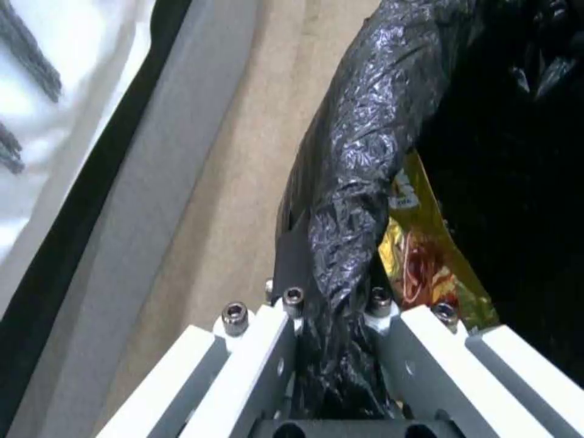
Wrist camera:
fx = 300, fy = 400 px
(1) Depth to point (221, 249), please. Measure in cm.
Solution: 55.2 centimeters, roughly.
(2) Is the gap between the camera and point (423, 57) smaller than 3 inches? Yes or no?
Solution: No.
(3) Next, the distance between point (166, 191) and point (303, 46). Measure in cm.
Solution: That's roughly 44.2 centimeters.
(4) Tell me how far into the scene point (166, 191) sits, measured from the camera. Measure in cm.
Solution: Roughly 52.2 centimeters from the viewpoint.
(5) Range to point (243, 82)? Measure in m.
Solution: Somewhere near 0.720 meters.
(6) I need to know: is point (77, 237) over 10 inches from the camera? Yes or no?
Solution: Yes.
